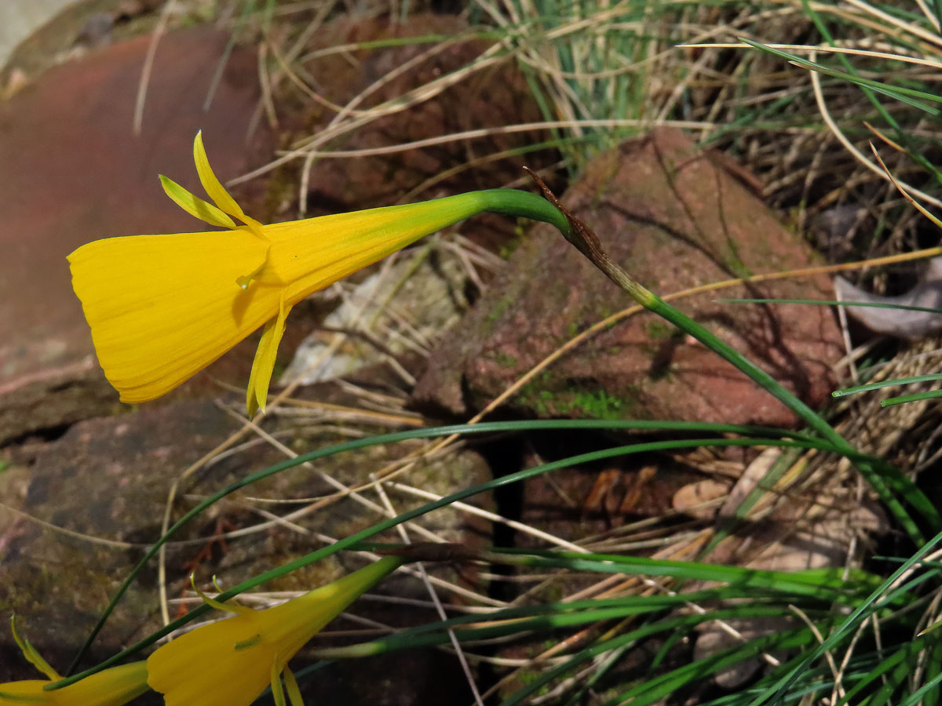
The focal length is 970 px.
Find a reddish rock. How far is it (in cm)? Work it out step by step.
Pixel: (644, 352)
Opposite edges: (433, 356), (806, 265)
Apparent size = √((806 − 433)² + (356 − 265)²) = 384 px
Actual size ≈ 5.2 cm
Depth = focal length × actual size / apparent size = 970 × 5.2 / 384 = 13.1 cm
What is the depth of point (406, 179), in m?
0.182
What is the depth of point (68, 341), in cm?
17.2
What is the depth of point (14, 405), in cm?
16.5
